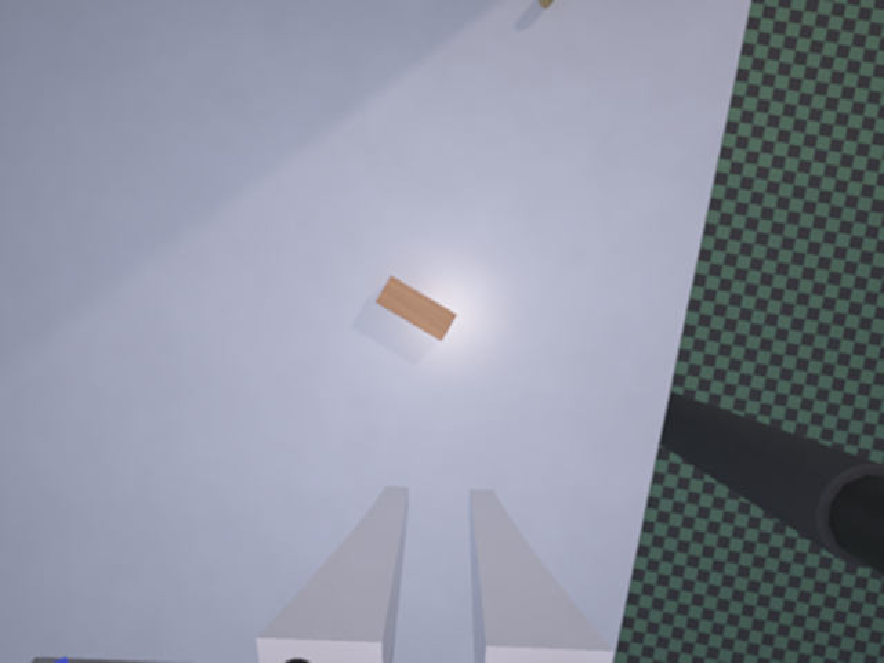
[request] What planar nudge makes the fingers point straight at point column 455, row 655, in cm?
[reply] right by 0.9cm; down by 34.6cm
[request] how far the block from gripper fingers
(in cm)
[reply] 29.6cm
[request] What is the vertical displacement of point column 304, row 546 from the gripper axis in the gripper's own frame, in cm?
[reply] down by 25.3cm
